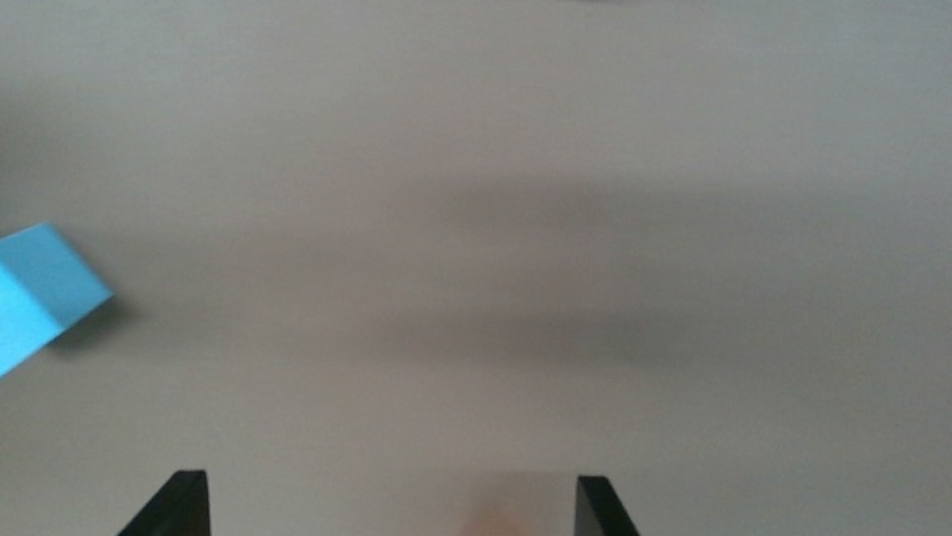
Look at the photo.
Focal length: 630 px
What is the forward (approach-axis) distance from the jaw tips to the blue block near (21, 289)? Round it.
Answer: 0.18 meters
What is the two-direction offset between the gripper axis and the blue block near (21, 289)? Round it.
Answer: left: 0.22 meters, then up: 0.02 meters
